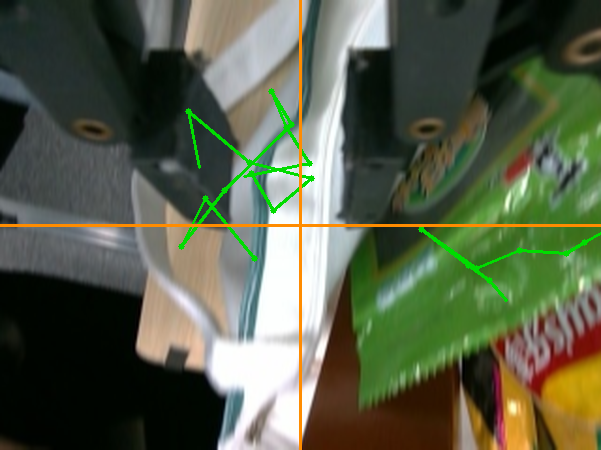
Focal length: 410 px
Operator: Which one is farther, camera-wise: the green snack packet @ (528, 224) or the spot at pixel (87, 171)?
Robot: The spot at pixel (87, 171)
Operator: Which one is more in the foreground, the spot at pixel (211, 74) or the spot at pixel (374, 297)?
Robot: The spot at pixel (374, 297)
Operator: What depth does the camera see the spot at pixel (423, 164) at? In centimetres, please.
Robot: Around 16.9 cm
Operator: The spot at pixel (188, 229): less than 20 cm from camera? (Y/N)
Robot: N
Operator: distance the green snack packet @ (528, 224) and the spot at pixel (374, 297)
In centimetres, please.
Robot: Around 6.2 cm
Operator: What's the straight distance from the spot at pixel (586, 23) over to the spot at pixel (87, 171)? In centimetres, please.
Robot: Around 116.2 cm
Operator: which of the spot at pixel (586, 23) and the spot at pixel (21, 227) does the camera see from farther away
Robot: The spot at pixel (21, 227)
